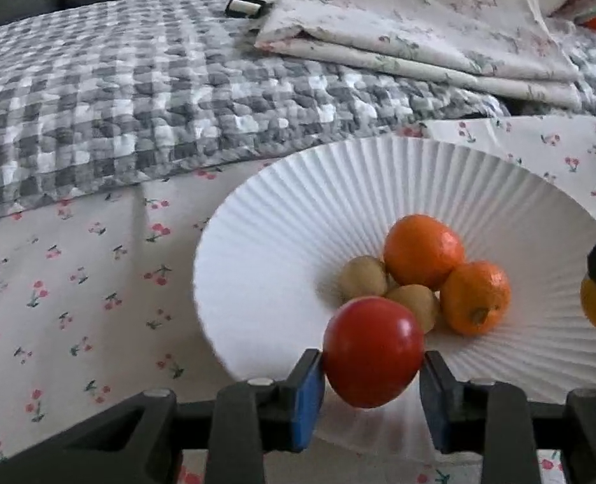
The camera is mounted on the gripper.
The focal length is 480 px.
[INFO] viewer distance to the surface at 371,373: 5.3 in
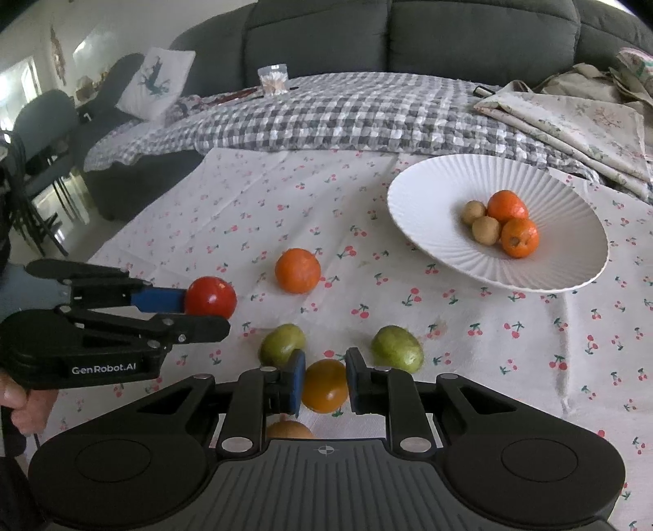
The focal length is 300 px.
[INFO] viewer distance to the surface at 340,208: 12.9 in
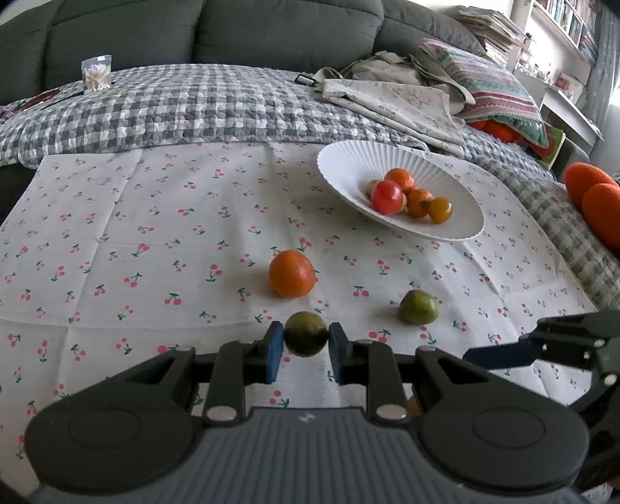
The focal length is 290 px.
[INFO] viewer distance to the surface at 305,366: 7.3 in
